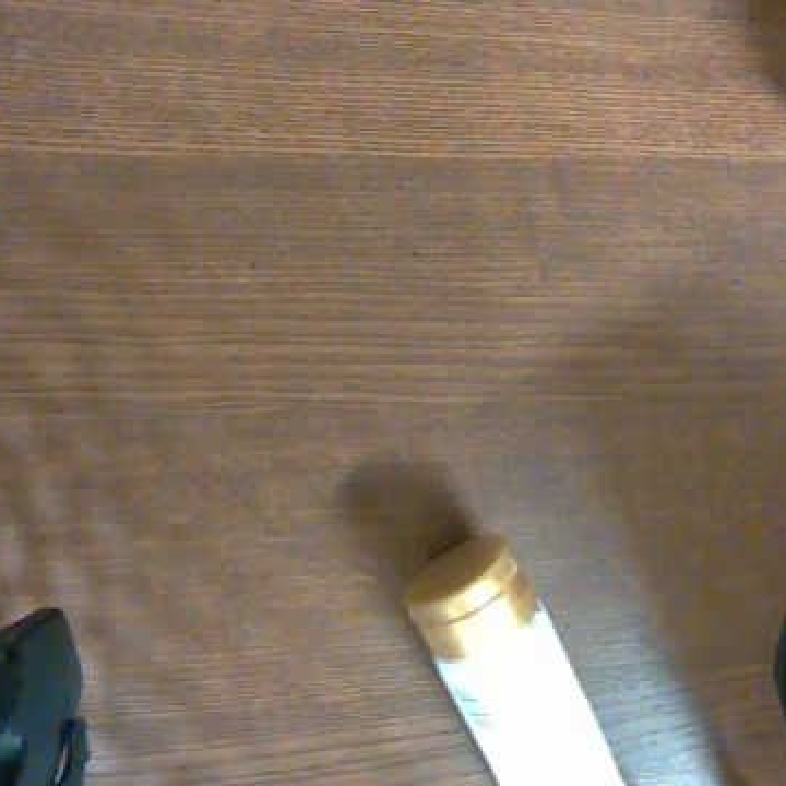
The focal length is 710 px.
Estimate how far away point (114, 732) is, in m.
0.294
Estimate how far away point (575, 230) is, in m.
0.311
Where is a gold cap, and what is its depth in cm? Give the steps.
Position in the image: (470, 597)
Endpoints: (420, 627), (520, 568)
Apparent span = √((520 − 420)² + (627 − 568)²) = 116 px
Actual span ≈ 4.4 cm
Distance = focal length × actual span ÷ apparent span = 710 × 4.4 ÷ 116 = 26.9 cm
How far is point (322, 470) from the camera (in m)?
0.301
